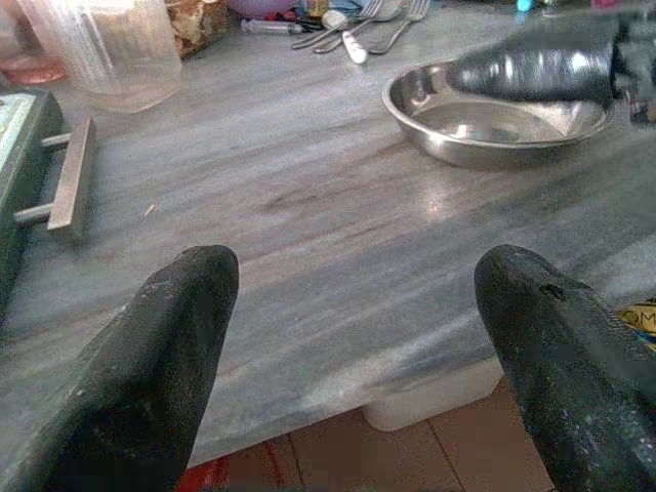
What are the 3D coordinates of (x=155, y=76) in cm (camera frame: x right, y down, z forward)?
(-14.6, -14.0, 34.3)

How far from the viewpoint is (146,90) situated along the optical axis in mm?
340

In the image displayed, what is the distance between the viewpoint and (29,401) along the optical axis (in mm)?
149

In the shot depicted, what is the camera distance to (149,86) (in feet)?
1.117

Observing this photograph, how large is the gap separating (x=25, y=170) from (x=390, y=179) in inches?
8.40

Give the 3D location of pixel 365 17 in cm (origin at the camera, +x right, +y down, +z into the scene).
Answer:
(4.0, -26.4, 48.0)

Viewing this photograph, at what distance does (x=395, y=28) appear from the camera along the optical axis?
453 mm

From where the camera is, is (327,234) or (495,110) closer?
(327,234)

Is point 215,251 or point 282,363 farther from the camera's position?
point 282,363

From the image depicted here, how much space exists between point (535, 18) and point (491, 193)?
35.8cm

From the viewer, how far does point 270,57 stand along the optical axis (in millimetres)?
409

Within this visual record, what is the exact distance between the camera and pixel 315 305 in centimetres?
17.2

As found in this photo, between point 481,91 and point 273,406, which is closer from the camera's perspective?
point 273,406

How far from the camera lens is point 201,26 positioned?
0.424 meters

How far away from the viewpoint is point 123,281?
0.191m

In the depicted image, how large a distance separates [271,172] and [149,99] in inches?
6.46

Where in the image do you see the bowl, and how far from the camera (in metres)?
[492, 113], 0.286 metres

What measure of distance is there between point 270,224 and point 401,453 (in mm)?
738
